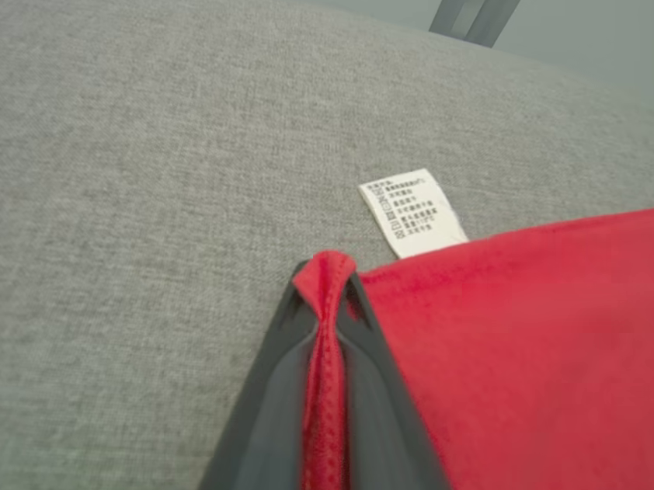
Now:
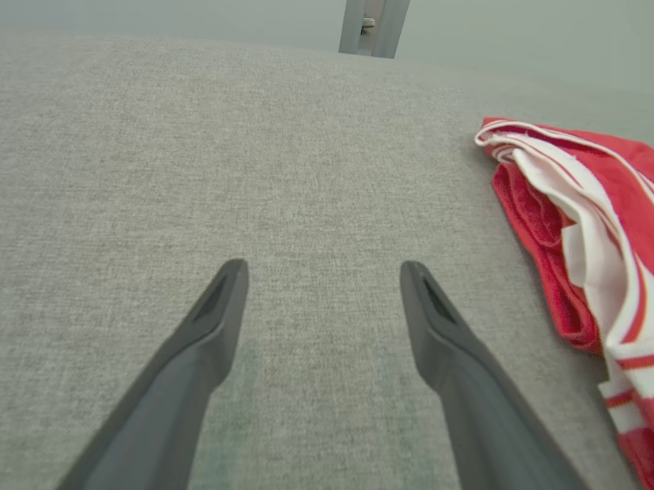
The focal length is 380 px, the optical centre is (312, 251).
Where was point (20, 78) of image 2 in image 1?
[46, 81]
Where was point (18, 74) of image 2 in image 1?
[41, 69]
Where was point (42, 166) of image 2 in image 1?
[108, 372]
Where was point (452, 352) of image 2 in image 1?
on the gripper
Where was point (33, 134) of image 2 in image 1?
[79, 258]
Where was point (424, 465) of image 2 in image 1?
out of view
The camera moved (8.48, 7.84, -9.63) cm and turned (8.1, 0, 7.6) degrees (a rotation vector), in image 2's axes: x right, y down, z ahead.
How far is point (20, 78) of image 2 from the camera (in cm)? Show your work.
In image 1: (46, 81)
Lens distortion: too large to triangulate
Depth ≈ 22.0 cm
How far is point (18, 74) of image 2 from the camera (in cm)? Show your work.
In image 1: (41, 69)
Lens distortion: too large to triangulate
Depth ≈ 22.4 cm
